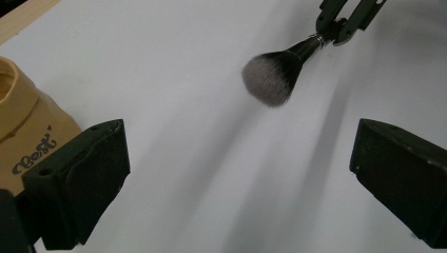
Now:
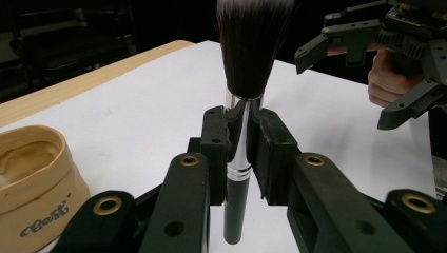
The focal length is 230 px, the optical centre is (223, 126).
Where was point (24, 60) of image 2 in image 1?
out of view
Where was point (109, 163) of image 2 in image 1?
[90, 91]
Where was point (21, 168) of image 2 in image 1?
out of view
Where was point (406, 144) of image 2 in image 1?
[431, 17]
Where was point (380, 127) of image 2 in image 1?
moved
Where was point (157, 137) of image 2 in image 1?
[137, 54]
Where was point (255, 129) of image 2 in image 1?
moved
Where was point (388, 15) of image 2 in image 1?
out of view
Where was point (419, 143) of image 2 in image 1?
out of view
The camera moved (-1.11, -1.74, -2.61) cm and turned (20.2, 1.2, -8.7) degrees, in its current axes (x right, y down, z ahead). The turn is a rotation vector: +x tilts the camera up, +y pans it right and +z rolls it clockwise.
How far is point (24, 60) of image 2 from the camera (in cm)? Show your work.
Match in image 1: out of view, so can't triangulate
Depth by eye ≈ 100.7 cm
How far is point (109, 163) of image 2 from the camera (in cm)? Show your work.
Match in image 1: (90, 91)
Lens distortion: small
Without the rotation = (90, 91) rotated by (-20.2, -1.2, 8.7) degrees = (85, 152)
Shift in x = 85 - 109 = -24 px
Pixels from centre = 85 - 223 = -138 px
Depth = (focal length · move right - pixels from centre · move ahead) / shift = (230 · (-1.11) - (-138) · (-2.61)) / (-24) = (-255.3 - 360.18) / (-24) = -615.48 / (-24) = 25.6 cm
